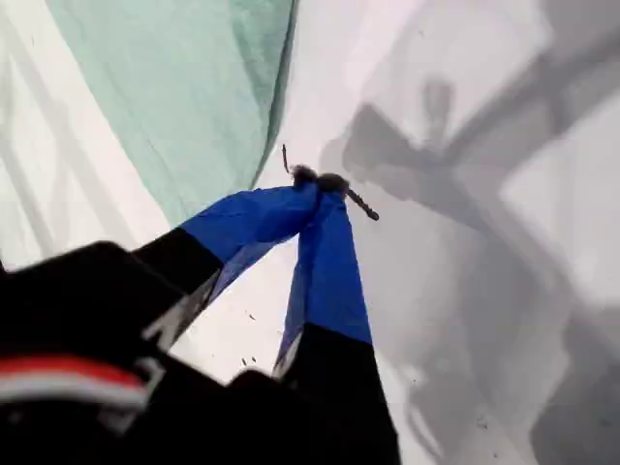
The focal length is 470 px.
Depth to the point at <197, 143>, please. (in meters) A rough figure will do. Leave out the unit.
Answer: 0.25
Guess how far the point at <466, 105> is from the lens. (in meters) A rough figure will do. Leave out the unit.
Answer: 0.15
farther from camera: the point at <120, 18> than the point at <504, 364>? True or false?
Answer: True.
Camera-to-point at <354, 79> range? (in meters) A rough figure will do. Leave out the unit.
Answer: 0.18
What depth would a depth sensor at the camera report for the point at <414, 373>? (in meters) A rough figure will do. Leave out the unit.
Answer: 0.19
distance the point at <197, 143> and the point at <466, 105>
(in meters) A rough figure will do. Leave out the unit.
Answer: 0.15
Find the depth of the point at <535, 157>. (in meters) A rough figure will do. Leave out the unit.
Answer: 0.14
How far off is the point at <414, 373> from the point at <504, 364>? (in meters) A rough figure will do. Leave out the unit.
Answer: 0.04
